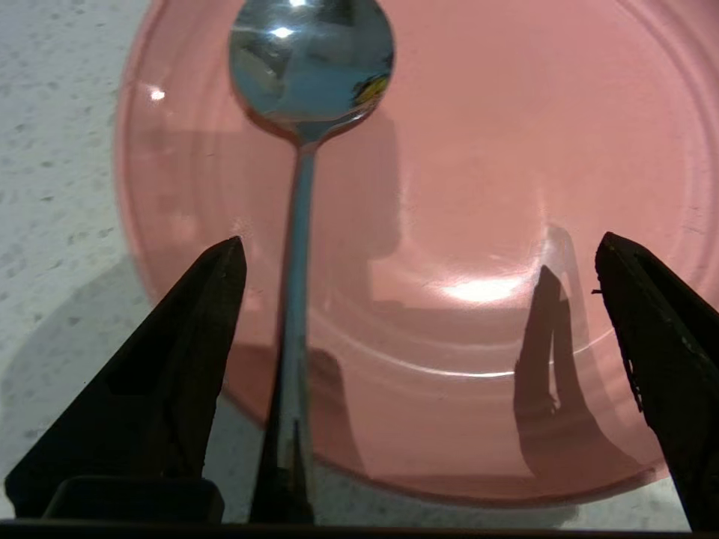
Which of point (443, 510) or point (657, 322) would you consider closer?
point (657, 322)

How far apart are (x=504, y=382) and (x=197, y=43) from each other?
5.10 inches

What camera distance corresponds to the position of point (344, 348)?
0.128 metres

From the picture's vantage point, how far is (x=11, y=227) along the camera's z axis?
0.151 metres

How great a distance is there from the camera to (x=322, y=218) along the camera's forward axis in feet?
0.451

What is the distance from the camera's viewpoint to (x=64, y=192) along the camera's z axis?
0.153 metres

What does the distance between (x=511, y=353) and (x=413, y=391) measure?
3.0 centimetres

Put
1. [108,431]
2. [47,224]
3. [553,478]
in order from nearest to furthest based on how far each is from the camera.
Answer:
[108,431] → [553,478] → [47,224]

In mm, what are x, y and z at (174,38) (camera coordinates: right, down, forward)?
(-52, -65, 139)

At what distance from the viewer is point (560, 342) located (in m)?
0.134

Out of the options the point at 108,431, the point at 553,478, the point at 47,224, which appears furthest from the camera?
the point at 47,224

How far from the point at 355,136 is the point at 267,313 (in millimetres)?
57

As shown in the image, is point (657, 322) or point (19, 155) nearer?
point (657, 322)

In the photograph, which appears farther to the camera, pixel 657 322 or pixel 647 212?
pixel 647 212

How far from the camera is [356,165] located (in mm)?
141

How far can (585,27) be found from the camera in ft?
0.496

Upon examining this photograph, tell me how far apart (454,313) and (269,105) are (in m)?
0.078

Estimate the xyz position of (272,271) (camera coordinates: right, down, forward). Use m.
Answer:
(-0.024, 0.001, 0.137)

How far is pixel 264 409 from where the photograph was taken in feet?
0.378

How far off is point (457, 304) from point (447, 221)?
0.024 meters

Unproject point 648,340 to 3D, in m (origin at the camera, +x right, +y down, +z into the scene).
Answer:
(0.056, 0.014, 0.093)

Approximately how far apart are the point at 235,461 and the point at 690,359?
0.370 feet

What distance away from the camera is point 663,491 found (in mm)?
131
